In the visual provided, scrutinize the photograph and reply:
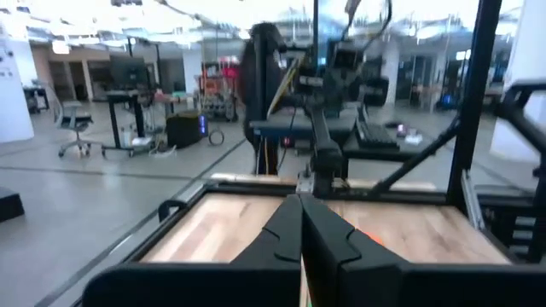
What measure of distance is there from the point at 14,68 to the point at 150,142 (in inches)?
114.78

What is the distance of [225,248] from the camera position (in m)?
0.59

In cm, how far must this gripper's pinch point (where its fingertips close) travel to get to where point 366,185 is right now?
83.0

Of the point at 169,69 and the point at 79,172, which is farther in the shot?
the point at 169,69

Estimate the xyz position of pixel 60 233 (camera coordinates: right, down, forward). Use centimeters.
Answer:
(-189.9, 68.2, 241.0)

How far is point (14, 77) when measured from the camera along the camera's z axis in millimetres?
4996

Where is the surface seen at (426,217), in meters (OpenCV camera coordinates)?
(0.390, 0.159, 0.706)

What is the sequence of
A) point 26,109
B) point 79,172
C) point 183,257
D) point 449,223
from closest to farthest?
1. point 183,257
2. point 449,223
3. point 79,172
4. point 26,109

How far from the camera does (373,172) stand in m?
2.36

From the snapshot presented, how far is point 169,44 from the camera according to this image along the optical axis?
5552 mm

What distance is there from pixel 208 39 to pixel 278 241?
615.2 cm

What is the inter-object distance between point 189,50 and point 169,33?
49.5 cm

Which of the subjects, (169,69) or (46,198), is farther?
(169,69)

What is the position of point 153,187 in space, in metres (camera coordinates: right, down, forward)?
(-1.511, 0.385, 3.403)

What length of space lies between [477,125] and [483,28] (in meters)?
0.23

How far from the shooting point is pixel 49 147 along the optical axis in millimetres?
5158

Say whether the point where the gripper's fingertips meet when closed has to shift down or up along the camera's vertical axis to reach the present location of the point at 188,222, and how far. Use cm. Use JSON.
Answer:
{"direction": "down", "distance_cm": 14.9}

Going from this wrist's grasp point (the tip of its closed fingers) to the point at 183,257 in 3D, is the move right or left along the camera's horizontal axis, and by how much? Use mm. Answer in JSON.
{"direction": "left", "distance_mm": 196}

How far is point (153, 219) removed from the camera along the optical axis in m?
2.61

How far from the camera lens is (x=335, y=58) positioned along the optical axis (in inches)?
22.98

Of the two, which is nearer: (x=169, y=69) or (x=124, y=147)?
(x=124, y=147)

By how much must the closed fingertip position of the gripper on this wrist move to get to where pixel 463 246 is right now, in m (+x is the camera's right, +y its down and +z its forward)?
(0.392, 0.175, 0.474)

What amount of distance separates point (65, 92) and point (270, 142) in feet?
20.68

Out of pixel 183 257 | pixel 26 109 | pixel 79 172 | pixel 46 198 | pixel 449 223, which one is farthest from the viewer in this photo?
pixel 26 109

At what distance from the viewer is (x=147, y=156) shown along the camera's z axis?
15.245 ft

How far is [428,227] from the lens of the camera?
661 millimetres

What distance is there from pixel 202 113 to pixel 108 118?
2.59 metres
